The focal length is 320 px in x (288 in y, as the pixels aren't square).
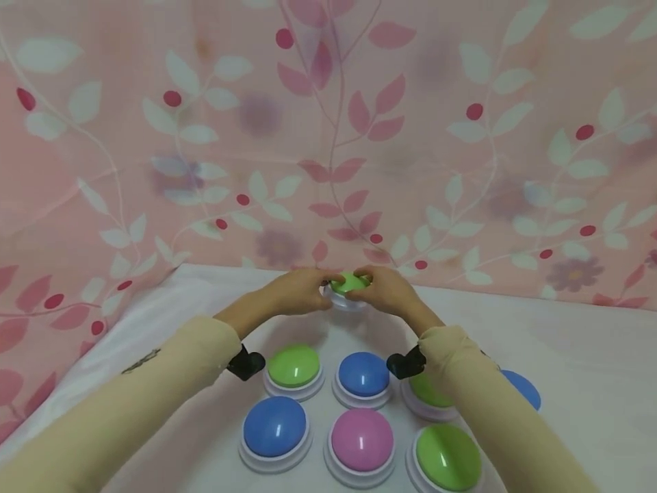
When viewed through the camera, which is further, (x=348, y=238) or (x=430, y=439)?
(x=348, y=238)

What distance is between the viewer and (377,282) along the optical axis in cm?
46.1

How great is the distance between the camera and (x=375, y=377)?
449mm

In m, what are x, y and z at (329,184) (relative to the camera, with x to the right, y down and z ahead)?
(0.002, -0.117, 0.548)

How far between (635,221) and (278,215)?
2.073ft

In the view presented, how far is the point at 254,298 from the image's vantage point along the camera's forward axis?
382 mm

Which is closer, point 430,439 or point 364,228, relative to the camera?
point 430,439

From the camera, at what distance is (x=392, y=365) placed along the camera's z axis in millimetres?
394

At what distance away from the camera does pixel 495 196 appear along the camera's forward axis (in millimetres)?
518

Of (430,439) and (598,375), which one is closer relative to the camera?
(430,439)

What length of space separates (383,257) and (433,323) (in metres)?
0.26

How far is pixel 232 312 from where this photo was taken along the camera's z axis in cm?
36.3

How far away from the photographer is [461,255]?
0.60 meters

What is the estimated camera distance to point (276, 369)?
1.536 ft

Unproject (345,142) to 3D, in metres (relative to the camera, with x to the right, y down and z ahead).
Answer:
(0.027, -0.179, 0.498)

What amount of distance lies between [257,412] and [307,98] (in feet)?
1.54

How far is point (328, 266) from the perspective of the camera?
0.65 metres

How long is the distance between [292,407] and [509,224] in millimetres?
474

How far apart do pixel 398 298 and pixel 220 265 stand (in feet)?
1.37

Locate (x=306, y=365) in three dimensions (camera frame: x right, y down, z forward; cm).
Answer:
(-3.1, 19.2, 46.8)

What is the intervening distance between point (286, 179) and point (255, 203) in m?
0.09
